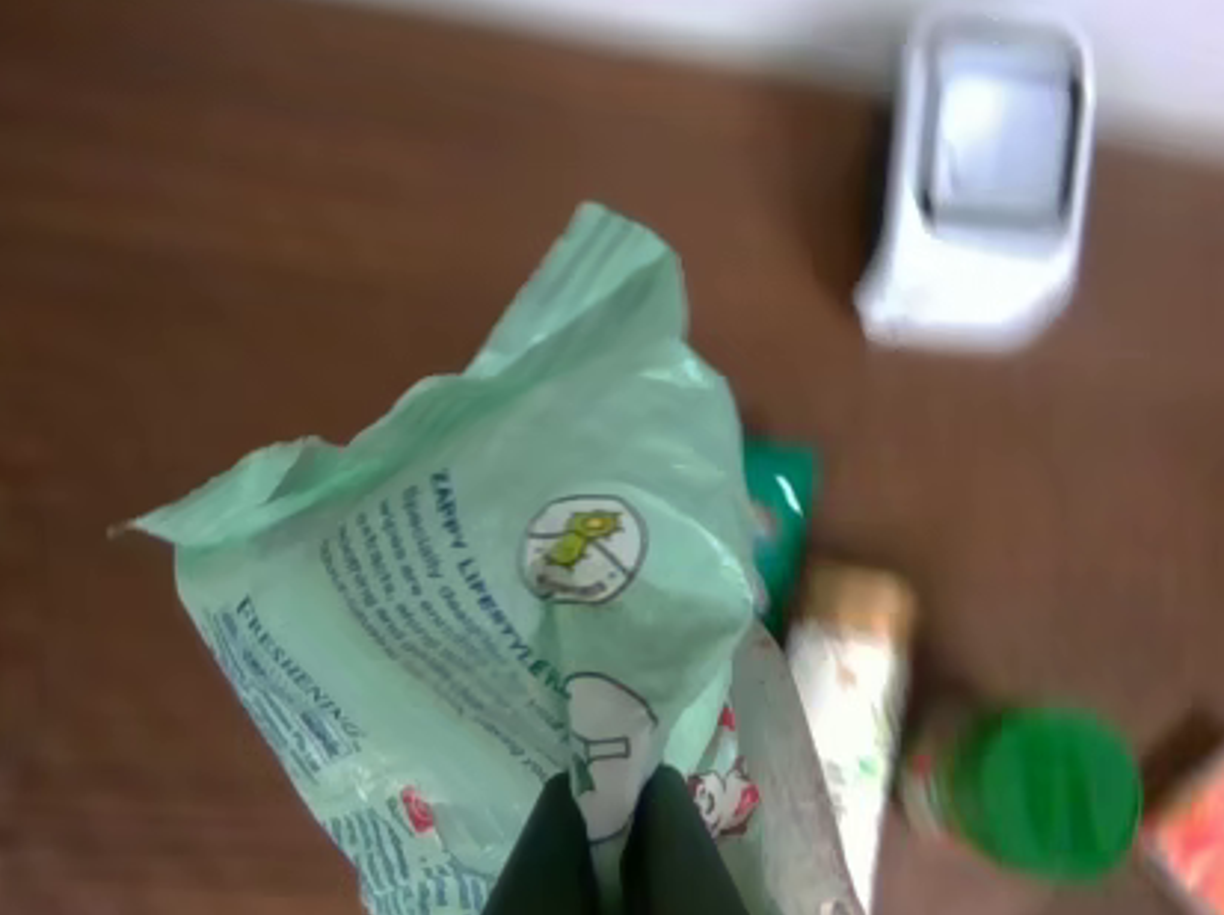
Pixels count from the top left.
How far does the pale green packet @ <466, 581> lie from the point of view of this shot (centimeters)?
Somewhere near 10.0 cm.

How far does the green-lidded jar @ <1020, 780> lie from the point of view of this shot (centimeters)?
Somewhere near 35.8 cm.

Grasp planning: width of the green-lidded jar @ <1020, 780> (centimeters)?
Looks like 5.9 cm.

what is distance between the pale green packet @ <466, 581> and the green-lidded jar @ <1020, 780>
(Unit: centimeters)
I'd say 32.2 cm.

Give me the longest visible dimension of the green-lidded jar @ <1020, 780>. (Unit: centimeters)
I'd put the green-lidded jar @ <1020, 780> at 9.2 cm.

